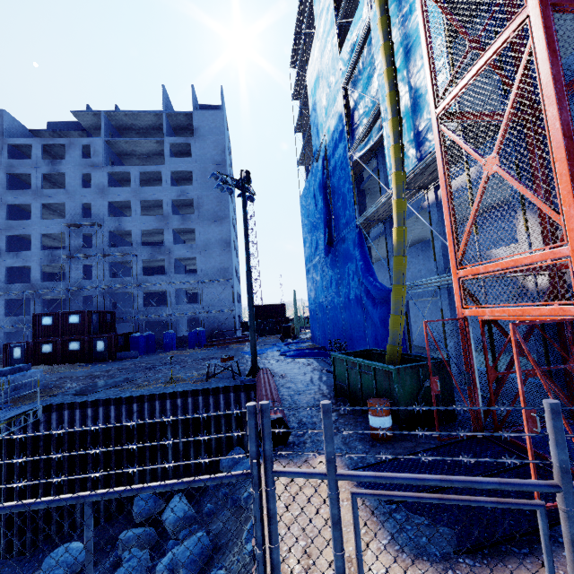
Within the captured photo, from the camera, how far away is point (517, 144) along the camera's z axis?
8047 millimetres

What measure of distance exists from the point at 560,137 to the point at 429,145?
534 centimetres

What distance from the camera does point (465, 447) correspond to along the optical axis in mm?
5949

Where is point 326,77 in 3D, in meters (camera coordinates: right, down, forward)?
(2.68, -14.06, 19.27)

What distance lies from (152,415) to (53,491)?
5036mm

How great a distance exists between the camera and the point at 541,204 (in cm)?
470

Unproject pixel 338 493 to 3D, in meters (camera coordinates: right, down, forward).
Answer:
(0.30, 1.19, 1.65)

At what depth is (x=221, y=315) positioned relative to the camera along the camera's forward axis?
37.6 metres

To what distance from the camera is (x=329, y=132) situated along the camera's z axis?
1947cm

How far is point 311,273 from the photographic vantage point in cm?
2839

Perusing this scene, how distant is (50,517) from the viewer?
1279 cm

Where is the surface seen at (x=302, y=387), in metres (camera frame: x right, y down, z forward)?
(0.70, 4.49, 12.88)

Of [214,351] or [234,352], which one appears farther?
[214,351]

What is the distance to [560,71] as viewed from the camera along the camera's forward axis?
4.39 m

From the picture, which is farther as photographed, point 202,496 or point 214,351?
point 214,351

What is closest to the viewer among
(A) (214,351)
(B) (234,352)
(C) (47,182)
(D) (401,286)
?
(D) (401,286)

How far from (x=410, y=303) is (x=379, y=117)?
13.4 m

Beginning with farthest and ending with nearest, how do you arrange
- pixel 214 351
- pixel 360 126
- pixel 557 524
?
pixel 214 351 > pixel 360 126 > pixel 557 524

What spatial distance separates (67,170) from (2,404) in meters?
35.6

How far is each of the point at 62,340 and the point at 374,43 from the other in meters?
33.8

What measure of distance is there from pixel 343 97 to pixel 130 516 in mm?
24421

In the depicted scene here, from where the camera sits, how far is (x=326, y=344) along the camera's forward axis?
24125mm

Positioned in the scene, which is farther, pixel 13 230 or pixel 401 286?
pixel 13 230
